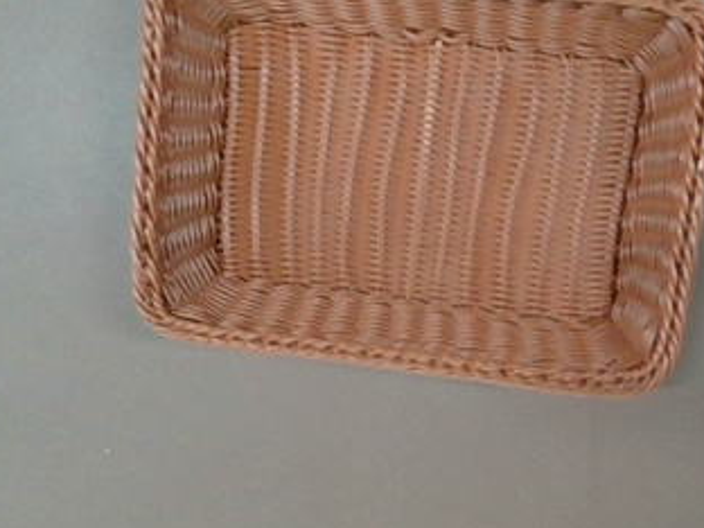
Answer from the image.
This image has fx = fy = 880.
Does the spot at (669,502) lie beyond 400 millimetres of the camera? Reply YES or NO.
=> YES
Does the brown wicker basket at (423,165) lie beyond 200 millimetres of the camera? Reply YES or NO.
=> YES
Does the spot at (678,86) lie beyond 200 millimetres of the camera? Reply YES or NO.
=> YES
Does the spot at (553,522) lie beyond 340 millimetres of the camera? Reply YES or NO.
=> YES
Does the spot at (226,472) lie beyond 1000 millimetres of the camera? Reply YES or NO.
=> NO
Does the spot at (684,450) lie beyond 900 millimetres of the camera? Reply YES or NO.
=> NO
